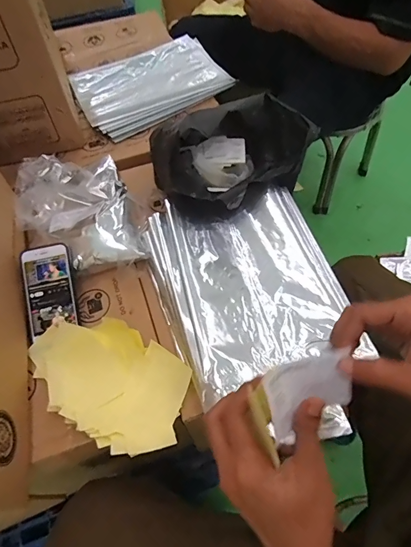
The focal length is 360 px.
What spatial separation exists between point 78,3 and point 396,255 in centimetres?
175.1

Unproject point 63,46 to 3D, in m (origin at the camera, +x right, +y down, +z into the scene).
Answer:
(-0.352, -0.565, 0.892)

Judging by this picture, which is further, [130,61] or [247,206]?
[130,61]

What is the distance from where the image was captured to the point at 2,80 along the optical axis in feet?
1.801

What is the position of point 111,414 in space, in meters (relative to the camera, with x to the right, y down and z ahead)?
(-0.110, 0.165, 0.418)

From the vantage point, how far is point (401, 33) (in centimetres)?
64.9

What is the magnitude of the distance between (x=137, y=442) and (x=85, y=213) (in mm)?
350

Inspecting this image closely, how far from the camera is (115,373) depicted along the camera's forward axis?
444 millimetres

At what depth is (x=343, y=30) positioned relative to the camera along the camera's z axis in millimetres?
651

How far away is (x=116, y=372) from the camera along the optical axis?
44.5 cm

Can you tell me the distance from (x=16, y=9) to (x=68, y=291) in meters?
0.389

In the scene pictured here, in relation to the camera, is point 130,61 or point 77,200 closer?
point 77,200

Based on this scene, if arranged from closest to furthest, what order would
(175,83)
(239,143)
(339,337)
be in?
(339,337)
(239,143)
(175,83)

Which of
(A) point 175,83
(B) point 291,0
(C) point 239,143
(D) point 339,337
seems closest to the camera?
(D) point 339,337

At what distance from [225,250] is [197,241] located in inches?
1.70

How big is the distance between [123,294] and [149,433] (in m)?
0.198

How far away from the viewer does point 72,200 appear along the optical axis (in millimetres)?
577

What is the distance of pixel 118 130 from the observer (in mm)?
689

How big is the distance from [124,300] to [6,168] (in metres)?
0.369

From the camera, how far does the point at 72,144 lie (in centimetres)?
66.9

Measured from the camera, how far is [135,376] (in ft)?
1.451

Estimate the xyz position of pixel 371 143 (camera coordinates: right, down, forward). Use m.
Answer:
(0.521, -0.407, 1.124)

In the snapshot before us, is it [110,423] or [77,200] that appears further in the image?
[77,200]
